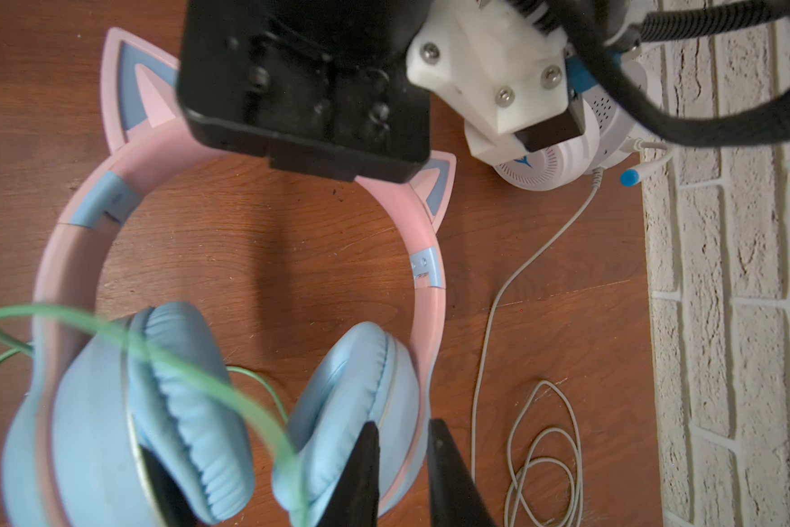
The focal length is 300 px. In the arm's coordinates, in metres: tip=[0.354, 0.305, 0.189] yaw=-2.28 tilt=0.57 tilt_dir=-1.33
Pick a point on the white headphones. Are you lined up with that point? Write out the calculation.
White headphones: at (551, 168)
Going straight down, the gripper lands at: (367, 387)
Gap right in the image: about 0.180 m
Gap up in the image: about 0.125 m
Image right, in the arm's axes = (cos(yaw), sin(yaw)) = (cos(-2.28), sin(-2.28)) = (-0.651, -0.759)
Image up, in the arm's axes = (-sin(yaw), cos(yaw)) = (0.759, -0.651)
Move = gap right * image right + gap up * image up = 0.180 * (-0.651, -0.759) + 0.125 * (0.759, -0.651) = (-0.022, -0.218) m
Goal = tip + move = (0.354, 0.305) + (-0.022, -0.218) = (0.332, 0.087) m
Length of the move = sqrt((-0.022)^2 + (-0.218)^2) = 0.219 m
Lined up (within 0.02 m)? 0.219 >= 0.02, so no
